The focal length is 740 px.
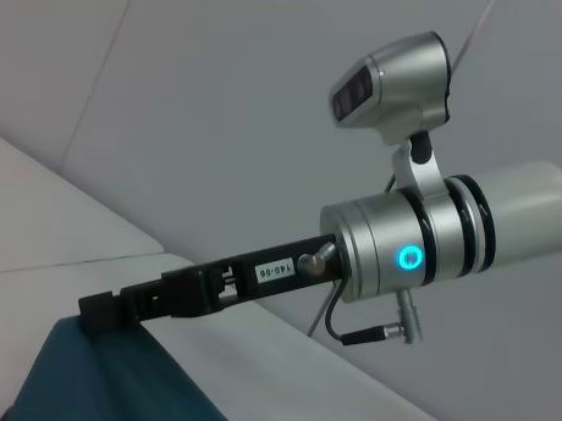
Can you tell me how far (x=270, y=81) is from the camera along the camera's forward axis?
847 millimetres

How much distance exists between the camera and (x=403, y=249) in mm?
401

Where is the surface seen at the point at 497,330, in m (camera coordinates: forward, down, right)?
(0.768, 0.122, 0.219)

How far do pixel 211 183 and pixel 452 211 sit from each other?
19.77 inches

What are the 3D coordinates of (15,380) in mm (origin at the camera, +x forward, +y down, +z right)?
(454, 106, -165)

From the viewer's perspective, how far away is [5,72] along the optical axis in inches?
38.21

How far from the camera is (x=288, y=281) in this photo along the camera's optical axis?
407 mm

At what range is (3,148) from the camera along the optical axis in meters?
0.923

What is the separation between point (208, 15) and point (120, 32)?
120 millimetres

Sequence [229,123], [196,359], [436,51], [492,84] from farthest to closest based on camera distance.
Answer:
[229,123] > [492,84] > [196,359] > [436,51]

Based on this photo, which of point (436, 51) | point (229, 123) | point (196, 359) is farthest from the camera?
point (229, 123)

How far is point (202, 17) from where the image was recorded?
87.5 cm

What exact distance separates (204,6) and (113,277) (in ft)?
1.167

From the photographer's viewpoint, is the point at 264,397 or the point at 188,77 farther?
the point at 188,77

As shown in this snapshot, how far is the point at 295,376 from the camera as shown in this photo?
69.4 cm

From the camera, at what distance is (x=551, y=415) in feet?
2.472

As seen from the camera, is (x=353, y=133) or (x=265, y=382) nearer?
(x=265, y=382)

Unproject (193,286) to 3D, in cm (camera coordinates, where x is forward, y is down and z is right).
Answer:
(40.7, 4.2, -4.8)

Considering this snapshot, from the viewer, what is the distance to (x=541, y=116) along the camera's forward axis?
0.749 meters

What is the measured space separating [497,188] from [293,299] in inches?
17.86

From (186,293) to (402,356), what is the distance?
443mm

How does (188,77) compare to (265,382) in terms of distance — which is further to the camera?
(188,77)

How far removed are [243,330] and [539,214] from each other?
394 mm
